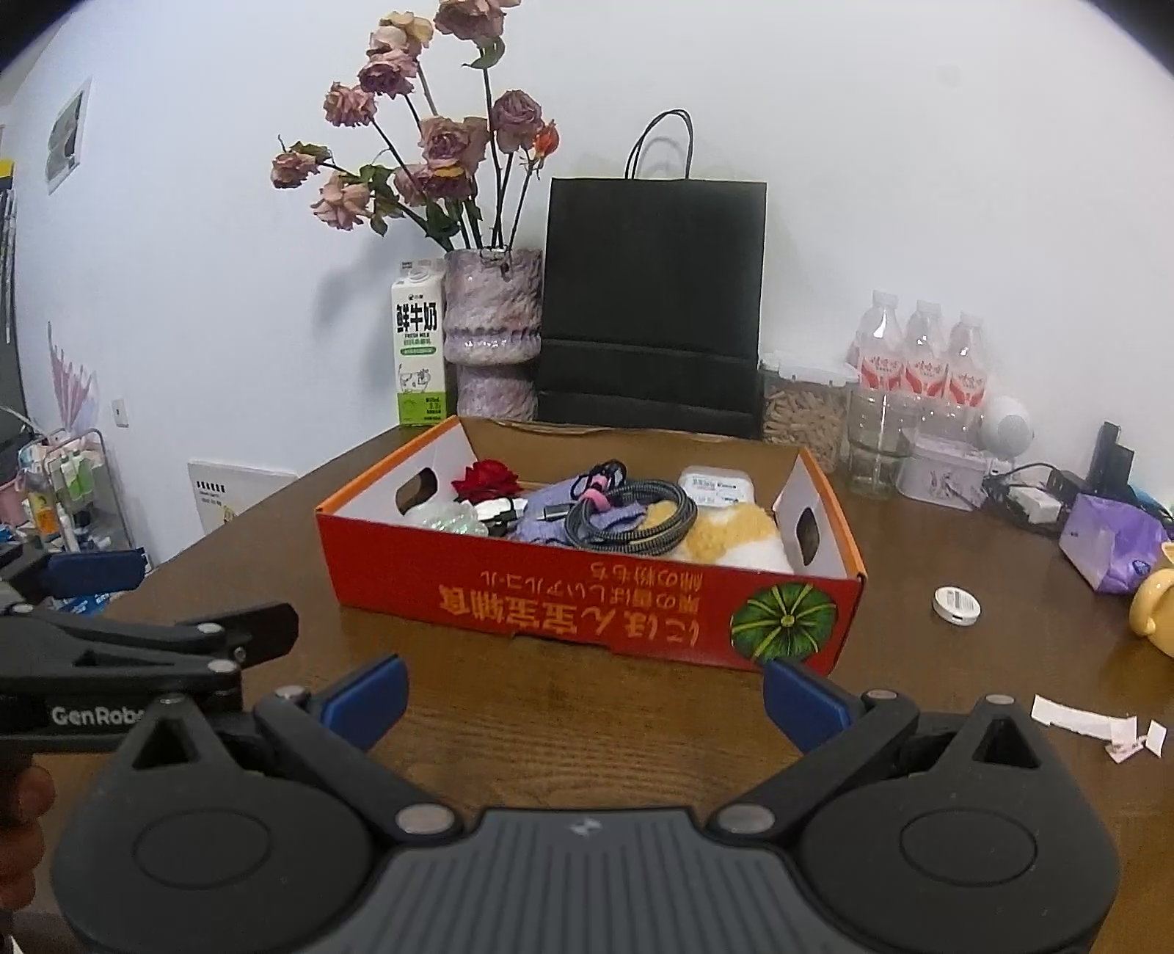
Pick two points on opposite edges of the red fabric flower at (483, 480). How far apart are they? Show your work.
Physical span ≈ 5.7 cm
Edges: (453, 486), (516, 474)
Apparent span = sqrt((516 - 453)^2 + (486 - 474)^2) = 64 px
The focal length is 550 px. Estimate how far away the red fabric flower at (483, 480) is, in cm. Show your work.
Distance from the camera = focal length * physical span / apparent span = 550 * 5.7 / 64 = 49.0 cm
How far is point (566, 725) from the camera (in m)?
0.264
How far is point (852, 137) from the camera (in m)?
0.488
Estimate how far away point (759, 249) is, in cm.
49.6
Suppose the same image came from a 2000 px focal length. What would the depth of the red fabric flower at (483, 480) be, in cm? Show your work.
Distance from the camera = focal length * physical span / apparent span = 2000 * 5.7 / 64 = 178.1 cm
